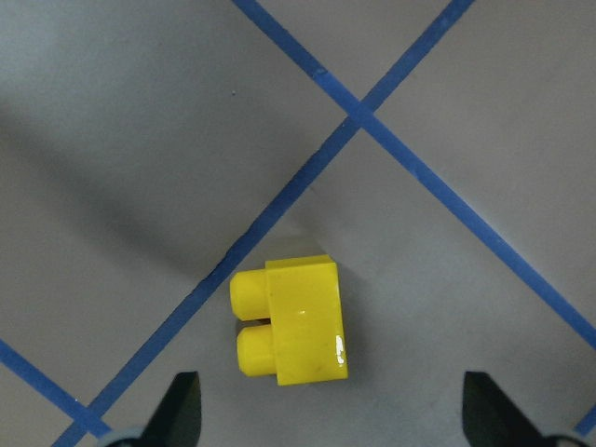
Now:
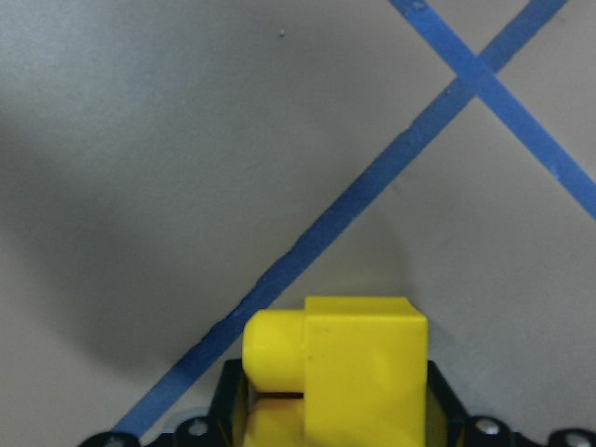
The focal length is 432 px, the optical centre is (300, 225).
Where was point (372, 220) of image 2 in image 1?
[299, 210]
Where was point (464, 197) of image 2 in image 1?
[357, 193]
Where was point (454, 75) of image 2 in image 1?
[347, 115]
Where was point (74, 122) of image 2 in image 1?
[103, 156]
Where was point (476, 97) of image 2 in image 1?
[361, 128]
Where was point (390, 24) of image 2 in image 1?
[303, 84]
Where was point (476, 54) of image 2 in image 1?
[360, 101]
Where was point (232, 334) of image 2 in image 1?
[212, 287]
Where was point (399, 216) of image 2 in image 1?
[315, 207]
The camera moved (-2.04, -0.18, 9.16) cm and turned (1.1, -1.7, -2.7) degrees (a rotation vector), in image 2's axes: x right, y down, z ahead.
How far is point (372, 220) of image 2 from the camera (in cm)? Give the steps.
In image 1: (299, 210)
Lens distortion: small
Corrected for the turn = (299, 210) rotated by (-1.1, 1.7, 2.7) degrees = (312, 219)
Disparity in x = 312 - 372 = -60 px
Pixels from centre = 312 - 300 = 12 px
Depth = (focal length * move right - pixels from centre * move ahead) / disparity = (432 * (-2.04) - 12 * 9.16) / (-60) = (-881.28 - 109.92) / (-60) = -991.2 / (-60) = 16.5 cm
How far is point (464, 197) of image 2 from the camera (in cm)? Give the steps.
In image 1: (357, 193)
Lens distortion: small
Corrected for the turn = (357, 193) rotated by (-1.1, 1.7, 2.7) degrees = (371, 204)
Disparity in x = 371 - 464 = -93 px
Pixels from centre = 371 - 300 = 71 px
Depth = (focal length * move right - pixels from centre * move ahead) / disparity = (432 * (-2.04) - 71 * 9.16) / (-93) = (-881.28 - 650.36) / (-93) = -1531.64 / (-93) = 16.5 cm
